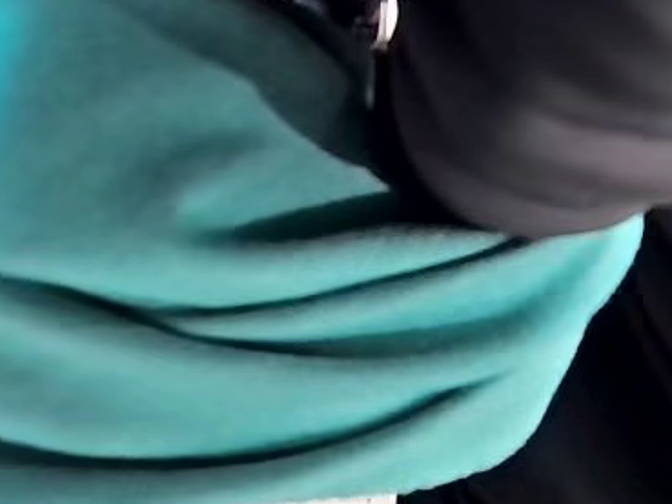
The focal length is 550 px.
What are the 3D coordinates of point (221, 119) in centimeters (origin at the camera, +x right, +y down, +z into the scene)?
(-1.4, -1.7, 7.2)

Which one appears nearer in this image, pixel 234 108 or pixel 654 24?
pixel 654 24

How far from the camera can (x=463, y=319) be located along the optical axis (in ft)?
0.245

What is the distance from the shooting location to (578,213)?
0.065 meters

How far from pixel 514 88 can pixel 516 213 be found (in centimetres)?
1.8

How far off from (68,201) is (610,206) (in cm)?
6.8

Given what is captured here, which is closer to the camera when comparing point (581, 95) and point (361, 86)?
point (581, 95)

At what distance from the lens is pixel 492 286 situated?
7.3 centimetres

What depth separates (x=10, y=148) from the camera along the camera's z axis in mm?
75

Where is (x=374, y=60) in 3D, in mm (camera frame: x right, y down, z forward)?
(5, -26, 75)

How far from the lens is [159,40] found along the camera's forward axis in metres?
0.072

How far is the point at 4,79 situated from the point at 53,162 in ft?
0.039

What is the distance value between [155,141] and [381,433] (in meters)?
0.050

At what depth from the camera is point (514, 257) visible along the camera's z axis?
0.072 meters

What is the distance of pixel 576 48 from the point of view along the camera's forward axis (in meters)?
0.049

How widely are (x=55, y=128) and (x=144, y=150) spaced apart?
0.45 inches

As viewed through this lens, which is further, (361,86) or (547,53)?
(361,86)

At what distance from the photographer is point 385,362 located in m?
0.075

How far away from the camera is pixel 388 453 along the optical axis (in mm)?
79

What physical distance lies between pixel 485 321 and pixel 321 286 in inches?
0.92

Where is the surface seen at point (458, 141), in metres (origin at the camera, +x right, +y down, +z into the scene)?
(0.014, -0.013, 0.063)
